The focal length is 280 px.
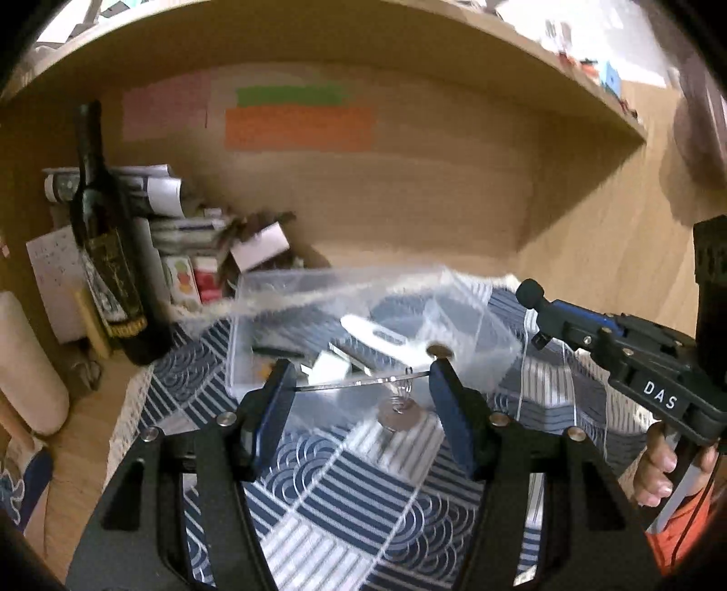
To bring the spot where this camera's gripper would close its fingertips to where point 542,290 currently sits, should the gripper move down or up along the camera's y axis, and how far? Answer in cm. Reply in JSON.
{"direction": "up", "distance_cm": 3.7}

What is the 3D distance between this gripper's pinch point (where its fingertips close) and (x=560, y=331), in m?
0.119

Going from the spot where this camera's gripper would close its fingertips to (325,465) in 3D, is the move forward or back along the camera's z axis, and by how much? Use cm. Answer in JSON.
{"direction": "forward", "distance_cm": 6.4}

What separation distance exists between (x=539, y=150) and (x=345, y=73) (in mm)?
359

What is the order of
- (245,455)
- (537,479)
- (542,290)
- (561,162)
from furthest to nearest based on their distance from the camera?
(561,162) > (537,479) > (542,290) > (245,455)

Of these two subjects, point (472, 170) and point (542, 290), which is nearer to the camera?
point (542, 290)

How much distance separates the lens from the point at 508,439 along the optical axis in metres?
0.063

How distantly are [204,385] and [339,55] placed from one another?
0.391 metres

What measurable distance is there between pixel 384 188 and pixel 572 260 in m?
0.325

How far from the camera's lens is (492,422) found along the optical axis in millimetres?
72

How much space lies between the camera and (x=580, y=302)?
1.123ft

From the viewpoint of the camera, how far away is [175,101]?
244mm

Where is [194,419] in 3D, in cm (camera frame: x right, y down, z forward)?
(-15.5, 11.6, 20.4)

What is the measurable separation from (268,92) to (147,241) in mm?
237

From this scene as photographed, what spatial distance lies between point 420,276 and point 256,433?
0.309m

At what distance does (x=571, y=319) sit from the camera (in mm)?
131

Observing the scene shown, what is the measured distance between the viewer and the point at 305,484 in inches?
7.02

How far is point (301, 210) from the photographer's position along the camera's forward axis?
0.383 m

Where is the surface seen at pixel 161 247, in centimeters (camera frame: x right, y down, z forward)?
(-22.0, -5.0, 24.3)

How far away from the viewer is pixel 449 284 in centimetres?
34.1

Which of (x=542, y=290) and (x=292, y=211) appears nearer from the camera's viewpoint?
(x=542, y=290)

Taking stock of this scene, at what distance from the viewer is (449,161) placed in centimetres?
38.1

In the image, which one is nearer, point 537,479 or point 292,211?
point 537,479

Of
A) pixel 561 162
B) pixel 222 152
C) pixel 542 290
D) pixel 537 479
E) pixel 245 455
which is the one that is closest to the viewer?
pixel 245 455

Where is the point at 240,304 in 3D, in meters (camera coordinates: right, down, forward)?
(-0.115, 0.010, 0.243)

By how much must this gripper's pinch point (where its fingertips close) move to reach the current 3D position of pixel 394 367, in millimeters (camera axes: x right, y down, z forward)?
(33, 43, 157)
